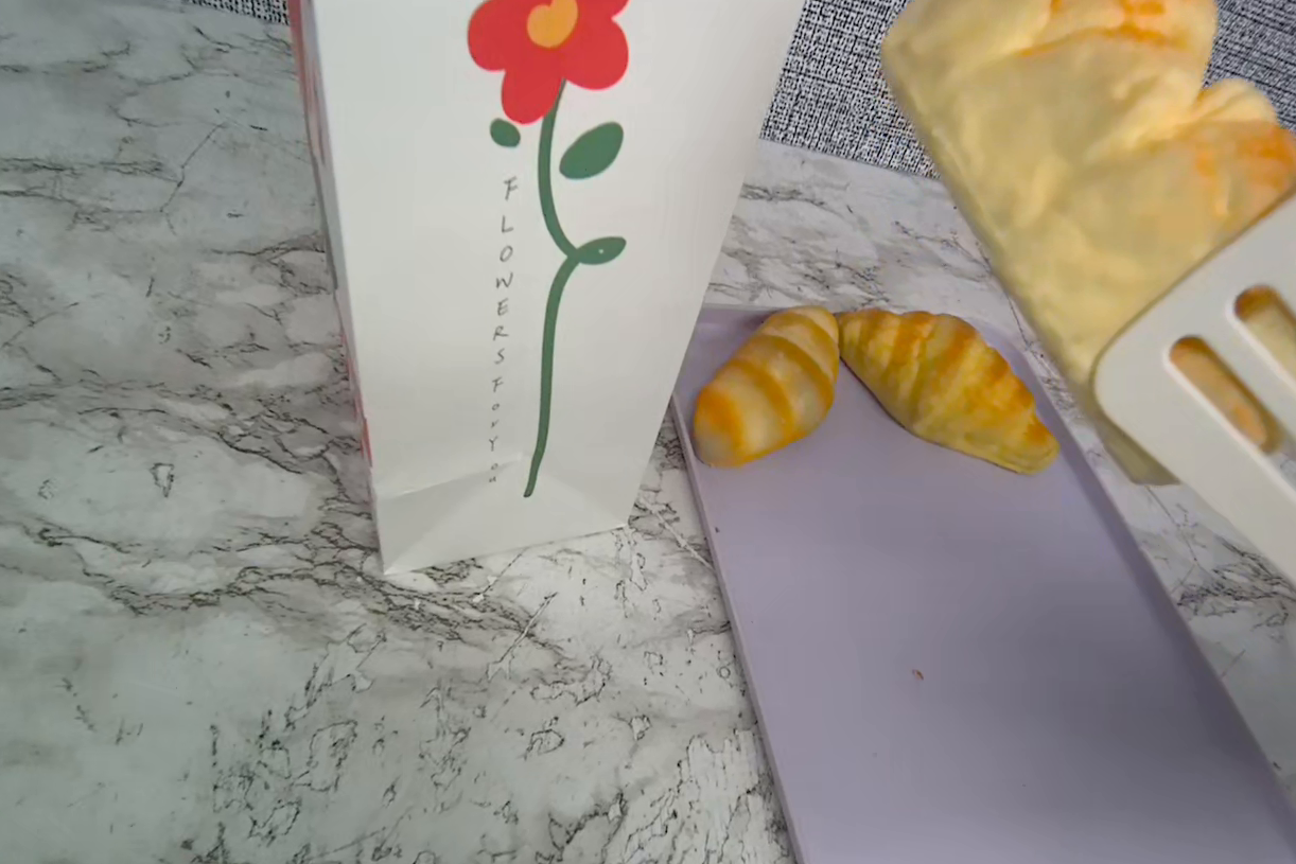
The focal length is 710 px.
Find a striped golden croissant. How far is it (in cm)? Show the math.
Pixel: (939, 376)
Opposite edges: (867, 309), (1036, 472)
Apparent size = √((1036 − 867)² + (472 − 309)²) = 235 px
Physical size ≈ 13.6 cm
Distance = focal length × physical size ÷ apparent size = 710 × 13.6 ÷ 235 = 41.1 cm
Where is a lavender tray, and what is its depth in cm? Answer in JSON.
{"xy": [1009, 738], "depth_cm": 33.9}
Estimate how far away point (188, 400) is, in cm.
31.2
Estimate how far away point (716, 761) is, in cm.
29.7
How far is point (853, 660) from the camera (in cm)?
33.7
